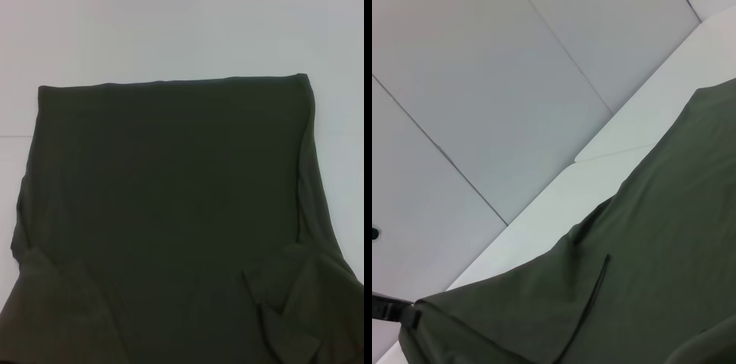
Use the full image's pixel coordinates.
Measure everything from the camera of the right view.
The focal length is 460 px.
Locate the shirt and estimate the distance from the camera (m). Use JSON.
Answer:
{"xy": [689, 251], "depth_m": 0.464}

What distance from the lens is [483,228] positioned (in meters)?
0.979

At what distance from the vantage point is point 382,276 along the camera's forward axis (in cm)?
88.3

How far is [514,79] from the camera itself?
3.391 ft

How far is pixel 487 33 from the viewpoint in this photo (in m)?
1.008

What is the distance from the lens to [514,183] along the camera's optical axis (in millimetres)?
1018

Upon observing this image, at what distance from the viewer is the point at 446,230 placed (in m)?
0.943

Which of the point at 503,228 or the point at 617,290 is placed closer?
the point at 617,290

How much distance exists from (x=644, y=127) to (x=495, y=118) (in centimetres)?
32.3

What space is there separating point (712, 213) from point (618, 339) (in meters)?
0.170

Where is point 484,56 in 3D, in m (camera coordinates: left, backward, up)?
(0.151, -1.003, 0.274)

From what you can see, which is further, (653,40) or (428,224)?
(653,40)

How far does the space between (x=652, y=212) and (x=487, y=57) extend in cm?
58.9

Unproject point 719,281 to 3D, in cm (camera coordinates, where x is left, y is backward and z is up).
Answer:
(-14.1, -39.9, -8.5)

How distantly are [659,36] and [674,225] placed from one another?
2.774 ft

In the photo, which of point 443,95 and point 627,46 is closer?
point 443,95

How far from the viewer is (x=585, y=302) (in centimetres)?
51.4

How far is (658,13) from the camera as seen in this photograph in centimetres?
123.8
